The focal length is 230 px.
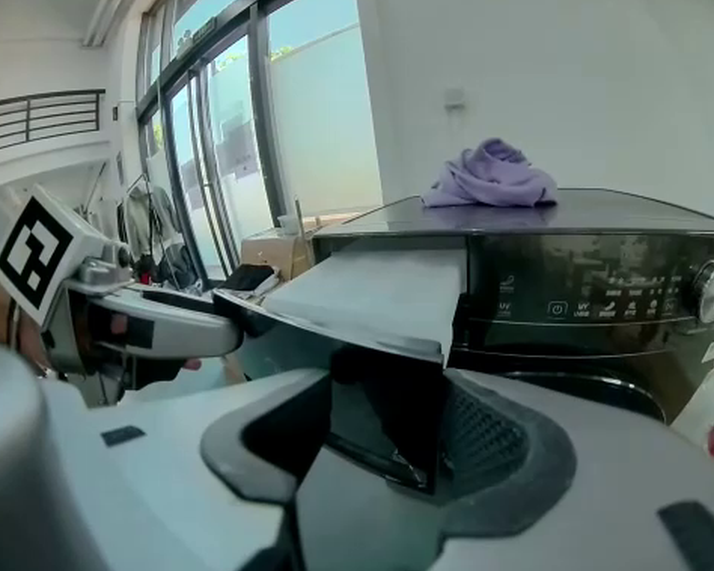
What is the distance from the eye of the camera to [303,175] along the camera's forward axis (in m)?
1.447

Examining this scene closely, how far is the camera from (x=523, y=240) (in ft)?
0.535

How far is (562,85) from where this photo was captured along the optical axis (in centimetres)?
46.2

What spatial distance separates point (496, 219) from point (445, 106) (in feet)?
2.809

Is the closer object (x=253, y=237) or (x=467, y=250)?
(x=467, y=250)

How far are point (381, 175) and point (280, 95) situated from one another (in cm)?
111.0

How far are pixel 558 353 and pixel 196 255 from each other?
10.275ft

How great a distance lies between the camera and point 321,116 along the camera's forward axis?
47.68 inches

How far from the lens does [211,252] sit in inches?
91.01

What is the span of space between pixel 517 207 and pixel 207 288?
10.270ft

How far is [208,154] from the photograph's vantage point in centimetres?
173.5

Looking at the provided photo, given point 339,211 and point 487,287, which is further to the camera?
point 339,211

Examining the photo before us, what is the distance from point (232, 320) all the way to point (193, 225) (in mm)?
2878

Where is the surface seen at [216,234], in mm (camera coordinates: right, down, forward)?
(-1417, -479, 2093)

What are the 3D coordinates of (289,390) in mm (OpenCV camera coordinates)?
(-24, 37, 78)

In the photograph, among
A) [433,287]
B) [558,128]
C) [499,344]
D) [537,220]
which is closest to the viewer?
[433,287]

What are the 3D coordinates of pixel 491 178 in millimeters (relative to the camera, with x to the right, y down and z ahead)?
(208, -165, 291)

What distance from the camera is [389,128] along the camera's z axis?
84.0cm

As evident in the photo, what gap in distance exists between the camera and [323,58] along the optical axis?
3.416ft

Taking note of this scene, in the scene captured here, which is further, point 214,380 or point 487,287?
point 214,380

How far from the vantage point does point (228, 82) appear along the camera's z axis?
4.552 feet

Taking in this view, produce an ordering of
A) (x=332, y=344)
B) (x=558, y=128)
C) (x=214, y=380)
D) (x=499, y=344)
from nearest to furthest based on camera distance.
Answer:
(x=332, y=344) → (x=499, y=344) → (x=558, y=128) → (x=214, y=380)

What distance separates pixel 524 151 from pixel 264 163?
1.644 metres
